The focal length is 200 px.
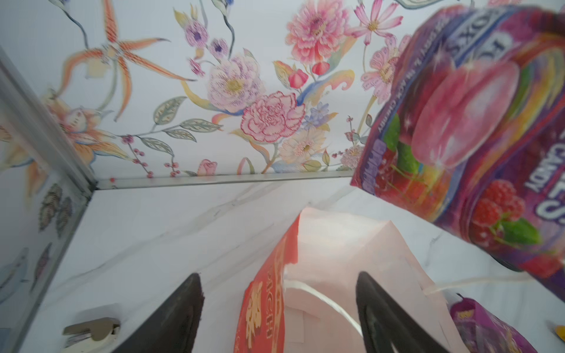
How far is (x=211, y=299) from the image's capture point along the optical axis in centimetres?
35.4

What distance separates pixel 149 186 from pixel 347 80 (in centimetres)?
52.8

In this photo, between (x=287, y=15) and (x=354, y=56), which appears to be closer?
(x=287, y=15)

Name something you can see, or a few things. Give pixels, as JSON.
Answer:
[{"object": "white cord handle", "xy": [325, 299]}]

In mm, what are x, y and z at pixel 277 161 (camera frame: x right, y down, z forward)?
(-7, -28, 574)

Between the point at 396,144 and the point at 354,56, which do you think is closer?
the point at 396,144

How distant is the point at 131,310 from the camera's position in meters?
0.326

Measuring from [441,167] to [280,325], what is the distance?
4.89 inches

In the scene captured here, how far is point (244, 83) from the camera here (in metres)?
0.410

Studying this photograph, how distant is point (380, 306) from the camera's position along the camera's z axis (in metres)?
0.074

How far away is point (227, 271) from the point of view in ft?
1.276

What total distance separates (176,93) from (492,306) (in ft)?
2.613

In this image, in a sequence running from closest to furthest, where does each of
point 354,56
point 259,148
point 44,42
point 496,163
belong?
1. point 496,163
2. point 44,42
3. point 354,56
4. point 259,148

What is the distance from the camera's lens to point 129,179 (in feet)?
1.625

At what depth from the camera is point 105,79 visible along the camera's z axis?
0.351 metres

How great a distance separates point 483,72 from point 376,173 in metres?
0.076

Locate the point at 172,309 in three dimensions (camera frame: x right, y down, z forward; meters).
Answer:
(-0.039, 0.047, 0.072)

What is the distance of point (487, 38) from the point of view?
9.1 centimetres
